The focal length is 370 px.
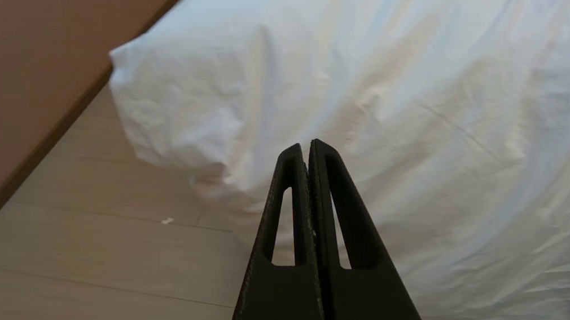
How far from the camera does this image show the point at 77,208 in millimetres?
1017

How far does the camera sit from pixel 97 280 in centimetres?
87.4

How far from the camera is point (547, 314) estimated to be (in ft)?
1.67

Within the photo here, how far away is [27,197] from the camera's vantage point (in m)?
1.04

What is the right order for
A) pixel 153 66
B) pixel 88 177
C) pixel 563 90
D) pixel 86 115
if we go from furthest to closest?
pixel 86 115
pixel 88 177
pixel 153 66
pixel 563 90

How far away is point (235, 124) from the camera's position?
0.49 meters

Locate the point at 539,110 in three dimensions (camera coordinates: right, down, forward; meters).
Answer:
(0.300, -0.058, 0.440)

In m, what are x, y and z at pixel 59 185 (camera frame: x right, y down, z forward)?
(-0.676, 0.075, 1.075)

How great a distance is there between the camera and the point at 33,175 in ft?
3.61

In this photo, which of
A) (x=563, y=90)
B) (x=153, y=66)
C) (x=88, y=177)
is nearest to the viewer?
(x=563, y=90)

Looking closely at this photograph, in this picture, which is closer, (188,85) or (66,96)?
(188,85)

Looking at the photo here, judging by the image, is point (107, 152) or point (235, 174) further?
point (107, 152)

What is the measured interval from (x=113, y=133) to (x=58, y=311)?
0.59 m

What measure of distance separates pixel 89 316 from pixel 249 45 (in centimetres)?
73.6

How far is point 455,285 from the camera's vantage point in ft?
1.61

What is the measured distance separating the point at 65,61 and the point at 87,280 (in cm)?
80.6

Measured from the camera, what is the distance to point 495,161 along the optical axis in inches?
17.68

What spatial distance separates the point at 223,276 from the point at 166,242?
0.18m

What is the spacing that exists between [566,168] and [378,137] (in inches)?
8.70

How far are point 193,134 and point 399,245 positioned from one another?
1.069ft

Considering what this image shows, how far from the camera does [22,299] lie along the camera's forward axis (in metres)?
0.84

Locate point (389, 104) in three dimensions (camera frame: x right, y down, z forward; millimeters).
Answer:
(127, -68, 453)

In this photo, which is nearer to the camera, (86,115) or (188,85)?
(188,85)
